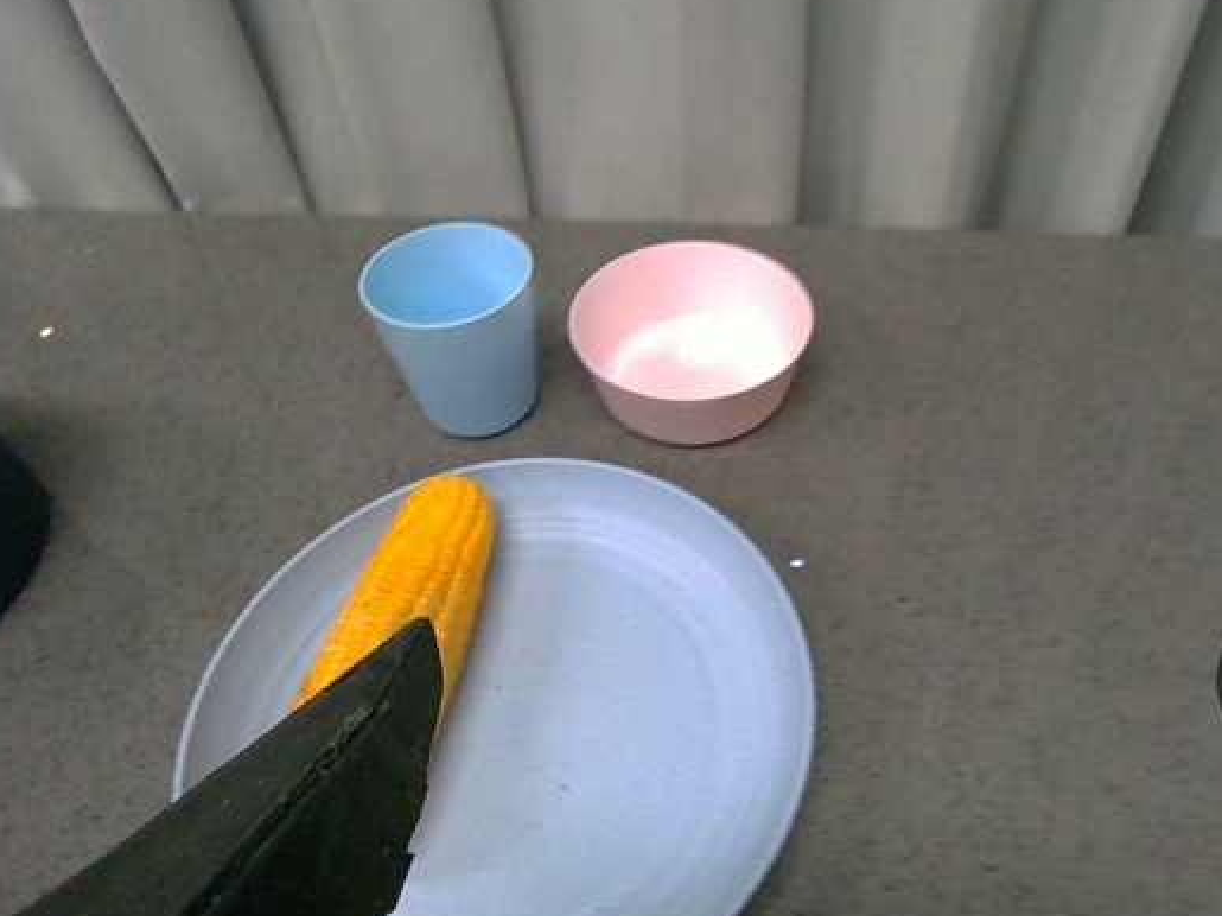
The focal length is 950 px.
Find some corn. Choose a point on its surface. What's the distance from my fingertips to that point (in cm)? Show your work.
Where the fingertips would meet: at (808, 643), depth ~ 10.0 cm
Corn: at (425, 573), depth ~ 35.4 cm
Ahead = object depth - fingertip depth = 35.4 - 10.0 = 25.4 cm
Right of the fingertips ~ -12.4 cm
Down from the fingertips ~ 3.1 cm
Total distance = sqrt(ahead**2 + right**2 + down**2) = sqrt(25.4**2 + (-12.4)**2 + 3.1**2) = 28.4 cm
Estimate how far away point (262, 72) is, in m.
0.559
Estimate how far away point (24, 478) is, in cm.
42.1
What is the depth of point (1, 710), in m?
0.368
